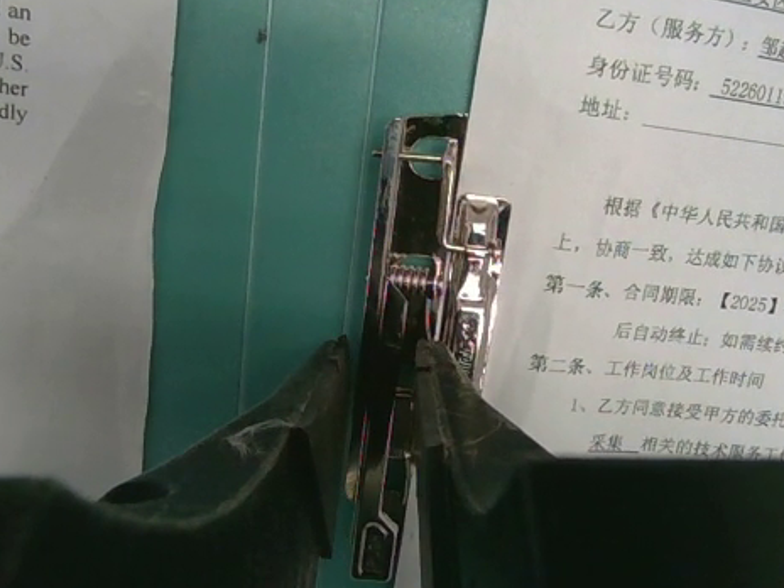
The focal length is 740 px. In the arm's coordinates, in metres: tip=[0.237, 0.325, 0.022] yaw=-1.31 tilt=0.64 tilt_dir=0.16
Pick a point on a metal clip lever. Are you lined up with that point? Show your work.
Metal clip lever: pixel (436, 257)
Spot straight below the gripper: (376, 359)
Error right in the image: about 0.011 m
Error up in the image: about 0.023 m
Image right, in the arm's axes = (cos(yaw), sin(yaw)) = (cos(-1.31), sin(-1.31)) = (0.258, -0.966)
Image up, in the arm's axes = (-sin(yaw), cos(yaw)) = (0.966, 0.258)
Move = error right * image right + error up * image up = 0.011 * (0.258, -0.966) + 0.023 * (0.966, 0.258) = (0.025, -0.005) m
Target = tip + move = (0.237, 0.325) + (0.025, -0.005) = (0.262, 0.320) m
Length of the move = sqrt(0.025^2 + (-0.005)^2) = 0.025 m
Lined up (within 0.02 m)? 0.025 >= 0.02, so no
